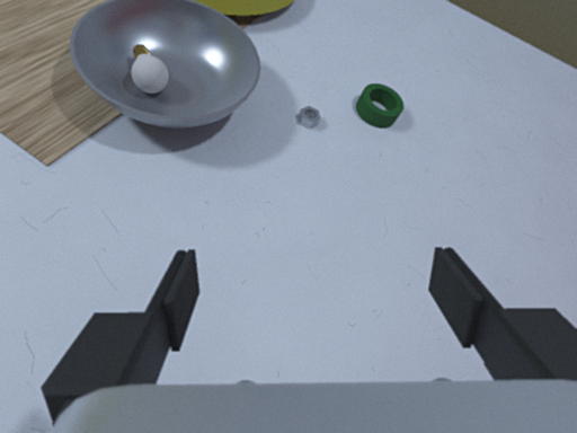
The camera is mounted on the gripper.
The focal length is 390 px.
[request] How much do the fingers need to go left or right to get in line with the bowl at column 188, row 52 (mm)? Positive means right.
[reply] -104
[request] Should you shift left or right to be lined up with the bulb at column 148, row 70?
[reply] left
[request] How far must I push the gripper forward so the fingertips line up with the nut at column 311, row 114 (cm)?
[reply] 29.0
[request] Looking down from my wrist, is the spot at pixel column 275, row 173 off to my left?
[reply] Yes.
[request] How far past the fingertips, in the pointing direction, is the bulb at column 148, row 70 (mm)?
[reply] 236
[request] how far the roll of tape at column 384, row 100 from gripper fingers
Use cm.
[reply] 34.9
